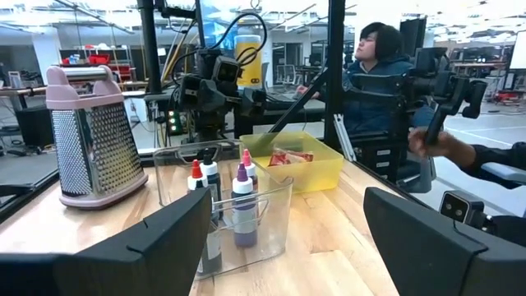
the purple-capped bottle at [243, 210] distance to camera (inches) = 12.2
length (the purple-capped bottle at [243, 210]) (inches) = 4.2
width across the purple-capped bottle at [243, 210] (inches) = 1.0
